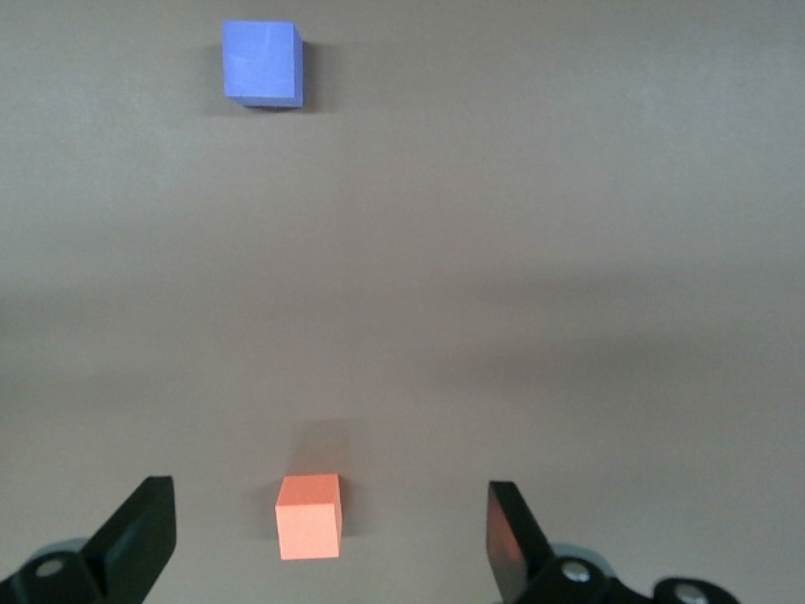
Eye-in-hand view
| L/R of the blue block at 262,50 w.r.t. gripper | Left. |
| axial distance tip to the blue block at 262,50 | 31 centimetres. |
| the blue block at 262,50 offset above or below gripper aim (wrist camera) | Up by 23 centimetres. |
